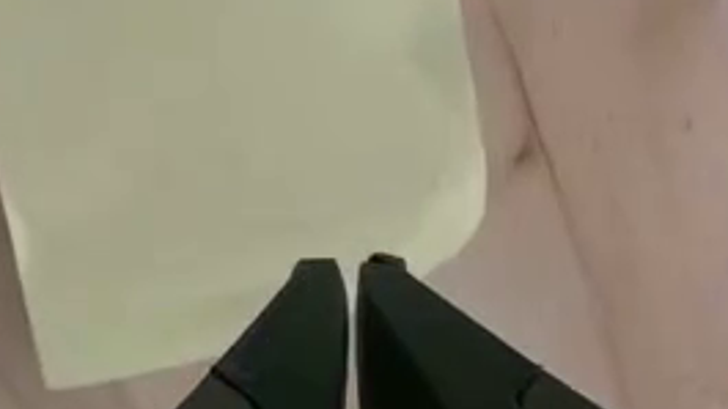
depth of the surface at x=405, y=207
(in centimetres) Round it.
I'd say 16 centimetres.
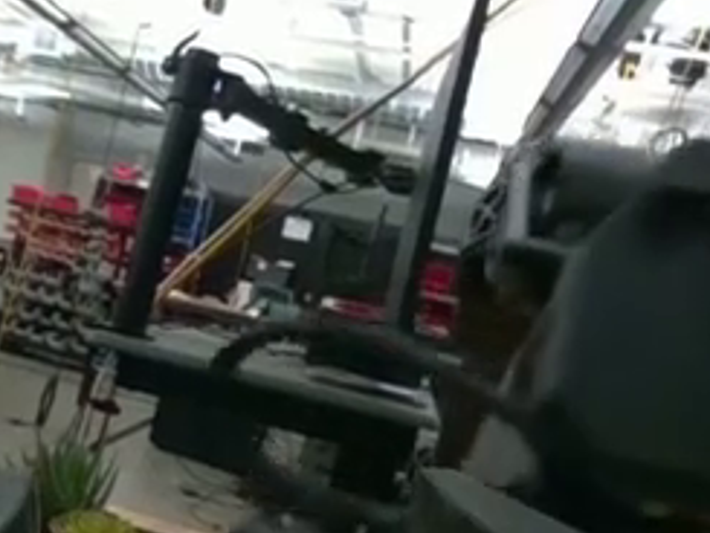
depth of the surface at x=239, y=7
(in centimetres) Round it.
I'd say 464 centimetres.
